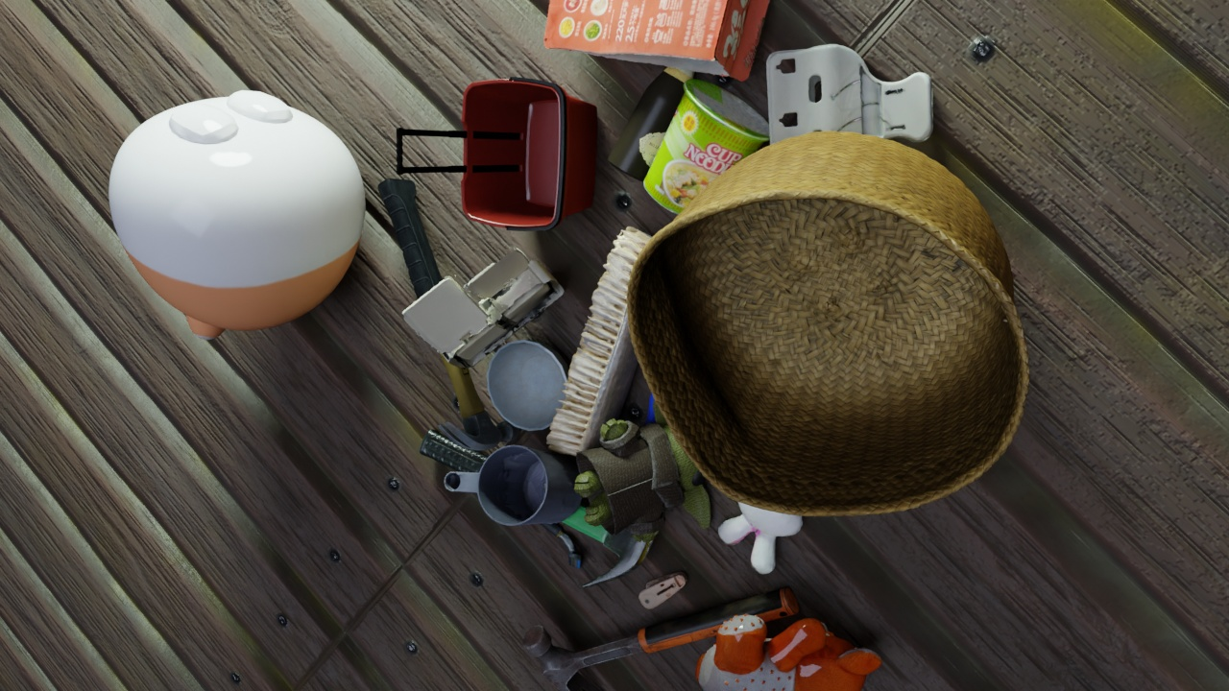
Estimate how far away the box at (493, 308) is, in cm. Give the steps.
Opposite edges: (429, 345), (535, 260)
Actual span across the view ≈ 14.2 cm
Span in the image = √((535 − 429)² + (345 − 260)²) = 136 px
Focal length ≈ 880 px
Depth = focal length × actual span / span in the image = 880 × 14.2 / 136 = 91.9 cm
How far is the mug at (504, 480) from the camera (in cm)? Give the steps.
Opposite edges: (444, 485), (573, 485)
Actual span across the view ≈ 14.3 cm
Span in the image = 573 − 444 = 129 px
Depth = focal length × actual span / span in the image = 880 × 14.3 / 129 = 97.6 cm
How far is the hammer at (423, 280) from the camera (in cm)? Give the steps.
Opposite edges: (379, 184), (488, 449)
Actual span across the view ≈ 33.3 cm
Span in the image = √((488 − 379)² + (449 − 184)²) = 287 px
Depth = focal length × actual span / span in the image = 880 × 33.3 / 287 = 102.1 cm
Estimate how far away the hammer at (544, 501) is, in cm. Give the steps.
Opposite edges: (430, 430), (631, 570)
Actual span across the view ≈ 28.8 cm
Span in the image = √((631 − 430)² + (570 − 430)²) = 245 px
Depth = focal length × actual span / span in the image = 880 × 28.8 / 245 = 103.4 cm
